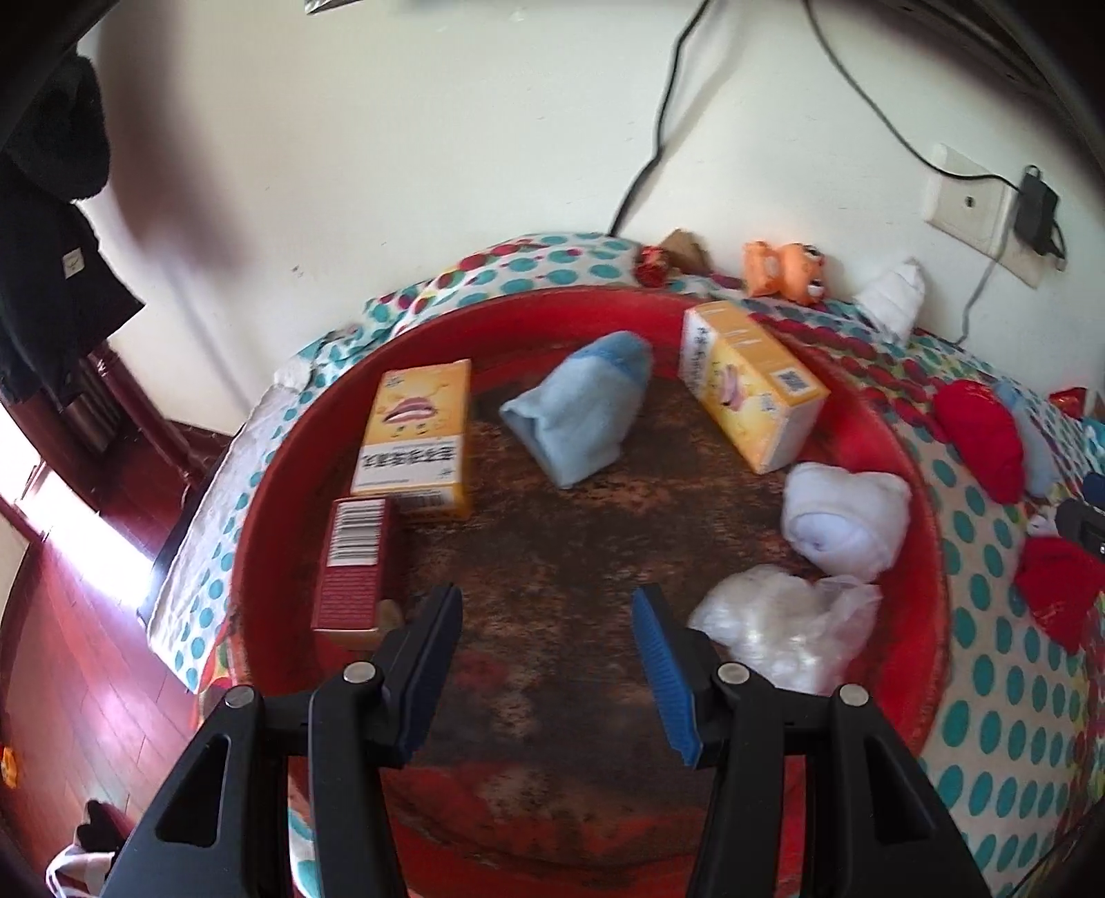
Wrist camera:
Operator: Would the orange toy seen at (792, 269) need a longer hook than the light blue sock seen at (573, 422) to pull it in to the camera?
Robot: yes
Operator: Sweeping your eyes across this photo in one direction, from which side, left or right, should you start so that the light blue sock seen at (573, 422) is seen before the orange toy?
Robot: left
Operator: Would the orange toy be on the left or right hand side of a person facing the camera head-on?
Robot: left
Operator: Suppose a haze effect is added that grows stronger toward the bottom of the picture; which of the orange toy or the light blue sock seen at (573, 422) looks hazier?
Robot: the light blue sock
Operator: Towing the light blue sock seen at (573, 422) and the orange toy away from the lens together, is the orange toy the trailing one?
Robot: no
